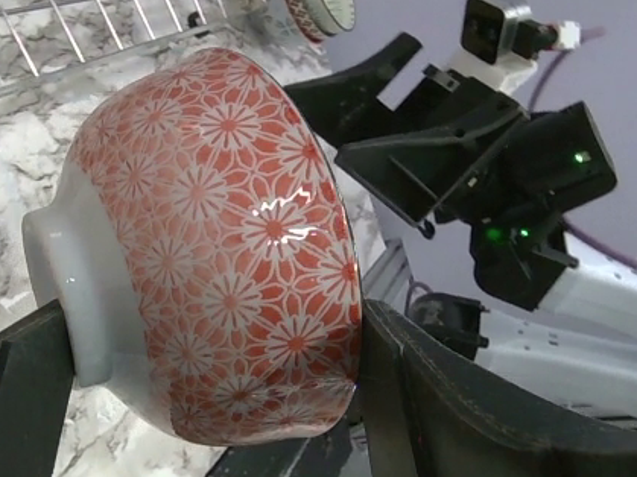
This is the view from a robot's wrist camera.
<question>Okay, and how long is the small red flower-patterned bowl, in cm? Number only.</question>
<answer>9.4</answer>
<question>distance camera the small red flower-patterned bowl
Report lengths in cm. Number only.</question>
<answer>12.3</answer>
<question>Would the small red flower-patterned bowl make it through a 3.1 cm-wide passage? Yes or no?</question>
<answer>no</answer>
